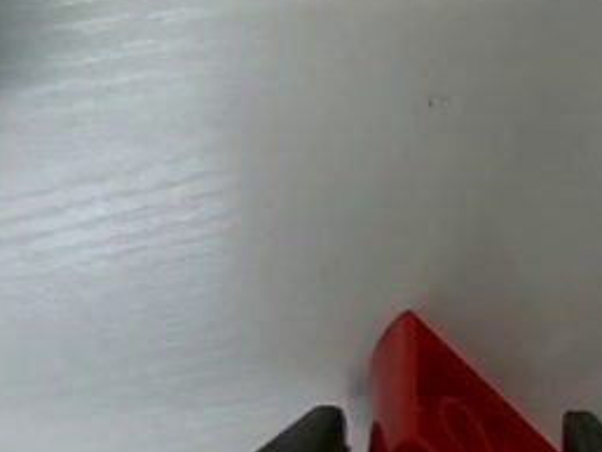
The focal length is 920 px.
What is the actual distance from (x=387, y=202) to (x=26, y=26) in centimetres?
5.3

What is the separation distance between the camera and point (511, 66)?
128mm

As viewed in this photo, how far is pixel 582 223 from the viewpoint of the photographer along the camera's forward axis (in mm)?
138

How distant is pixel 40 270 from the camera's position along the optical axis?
0.493 ft

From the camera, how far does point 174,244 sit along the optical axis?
0.479 feet

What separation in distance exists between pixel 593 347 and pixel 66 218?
0.09 m

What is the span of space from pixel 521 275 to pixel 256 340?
0.145ft

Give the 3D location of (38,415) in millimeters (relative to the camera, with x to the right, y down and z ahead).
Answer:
(-44, 32, 164)

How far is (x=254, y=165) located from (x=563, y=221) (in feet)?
0.15

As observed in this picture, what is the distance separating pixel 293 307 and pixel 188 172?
0.03 meters

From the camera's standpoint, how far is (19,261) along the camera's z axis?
0.15m

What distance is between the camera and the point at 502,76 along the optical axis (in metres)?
0.13

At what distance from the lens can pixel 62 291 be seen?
0.15m

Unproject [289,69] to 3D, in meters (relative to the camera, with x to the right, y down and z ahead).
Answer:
(-0.001, -0.021, 0.131)

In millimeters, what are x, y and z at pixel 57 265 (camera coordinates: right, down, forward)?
(-36, 6, 150)

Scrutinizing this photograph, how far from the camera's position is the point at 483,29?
0.13 metres

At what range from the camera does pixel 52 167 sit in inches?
5.57

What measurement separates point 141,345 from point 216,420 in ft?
0.06
